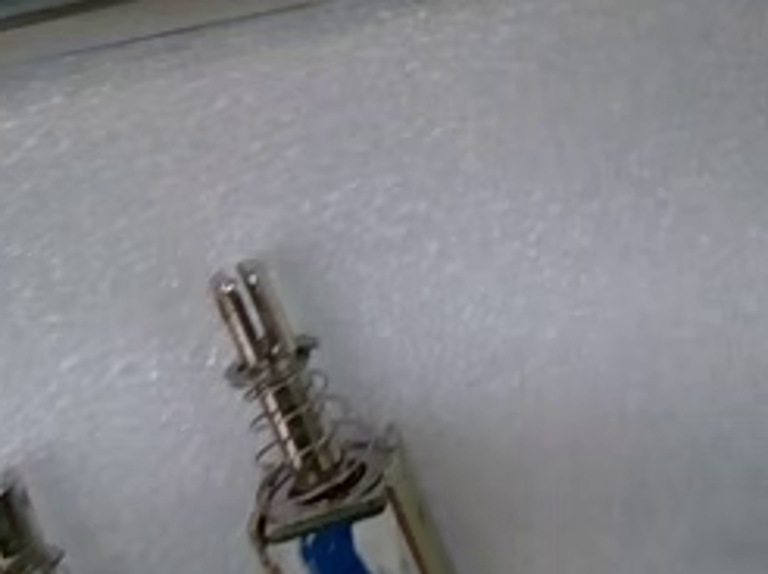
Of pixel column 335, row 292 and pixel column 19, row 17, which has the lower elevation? pixel column 335, row 292
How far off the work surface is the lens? approximately 4.8 inches
